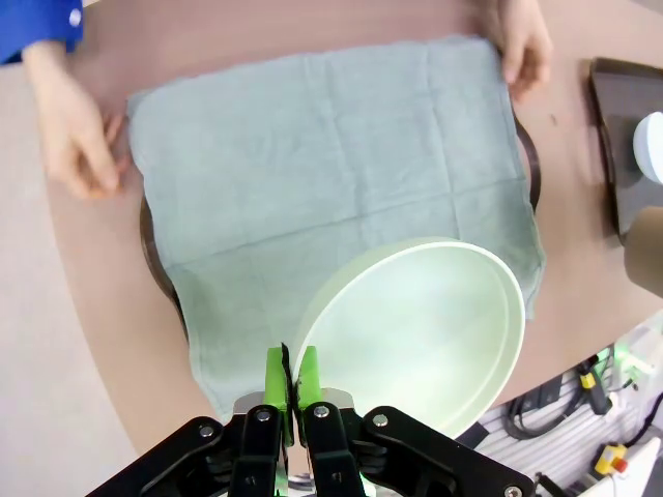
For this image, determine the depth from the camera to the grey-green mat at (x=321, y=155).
356 mm.
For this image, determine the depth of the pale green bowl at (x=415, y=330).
172 mm.
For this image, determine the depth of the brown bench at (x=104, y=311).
347 mm.
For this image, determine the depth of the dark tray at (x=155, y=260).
318 mm.
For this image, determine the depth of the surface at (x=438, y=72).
358 mm.
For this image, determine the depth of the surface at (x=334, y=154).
358 mm.
